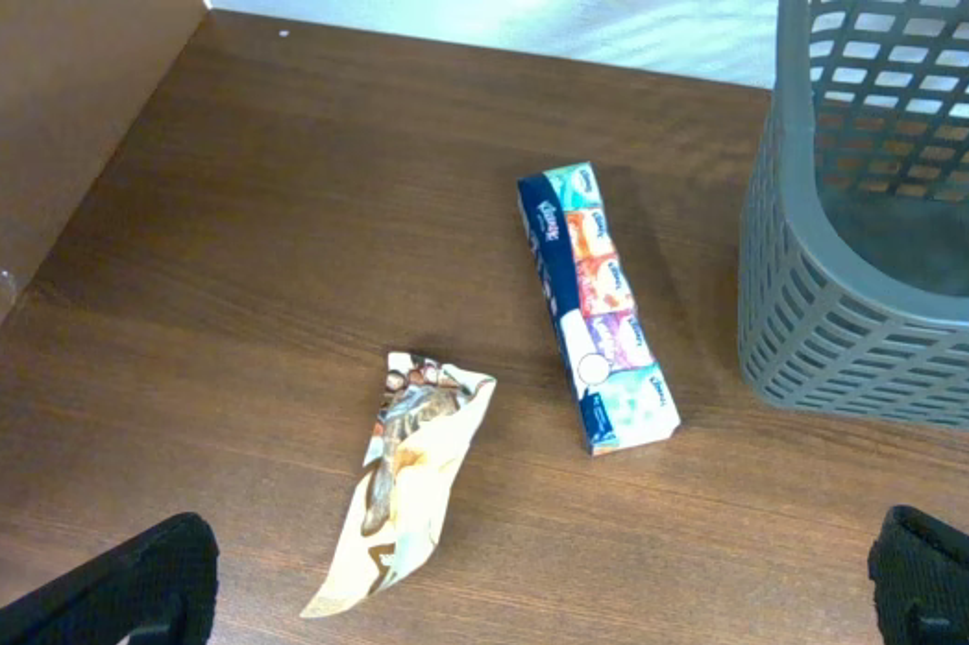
Report the distance the cream snack wrapper at column 437, row 396 lies ahead of the fingertips along the gripper's heading. (in cm) Digits only. -> 33.7
Camera view: the cream snack wrapper at column 437, row 396 left or right of the gripper? -> left
